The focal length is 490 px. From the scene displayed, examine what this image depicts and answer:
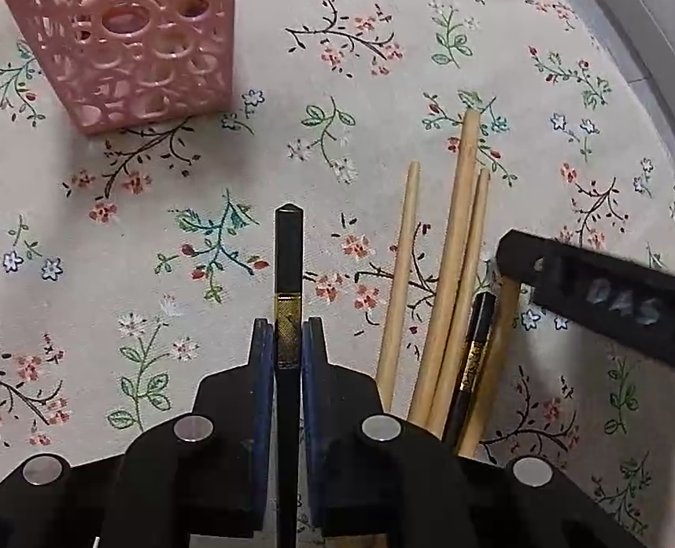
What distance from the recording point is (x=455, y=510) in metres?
0.06

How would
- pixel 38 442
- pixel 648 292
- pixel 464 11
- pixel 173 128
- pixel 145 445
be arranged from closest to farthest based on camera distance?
1. pixel 145 445
2. pixel 648 292
3. pixel 38 442
4. pixel 173 128
5. pixel 464 11

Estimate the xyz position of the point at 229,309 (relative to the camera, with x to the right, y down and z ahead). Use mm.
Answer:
(-40, 14, 178)

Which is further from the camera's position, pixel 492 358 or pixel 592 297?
pixel 492 358

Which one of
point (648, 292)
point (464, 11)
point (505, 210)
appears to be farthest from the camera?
point (464, 11)

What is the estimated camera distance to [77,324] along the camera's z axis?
0.16m

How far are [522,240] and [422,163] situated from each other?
0.06 meters

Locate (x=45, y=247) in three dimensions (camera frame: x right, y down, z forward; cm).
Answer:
(-11.5, -0.8, 16.6)

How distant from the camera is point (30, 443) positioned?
0.496 feet

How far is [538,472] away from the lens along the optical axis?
2.78 inches

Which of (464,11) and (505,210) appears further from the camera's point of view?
(464,11)

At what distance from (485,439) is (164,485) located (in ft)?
0.51

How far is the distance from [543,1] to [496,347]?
8.41 inches

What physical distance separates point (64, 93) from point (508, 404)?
0.703ft

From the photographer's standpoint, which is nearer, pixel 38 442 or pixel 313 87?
pixel 38 442

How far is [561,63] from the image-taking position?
0.23m

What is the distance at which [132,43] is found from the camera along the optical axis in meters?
0.13

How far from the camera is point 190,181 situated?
0.605 feet

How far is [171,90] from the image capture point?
167 mm

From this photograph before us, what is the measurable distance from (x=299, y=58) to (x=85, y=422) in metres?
0.18

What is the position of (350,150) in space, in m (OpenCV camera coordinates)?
(0.006, -0.052, 0.200)

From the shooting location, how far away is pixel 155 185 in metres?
0.18

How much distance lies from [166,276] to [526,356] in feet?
0.50
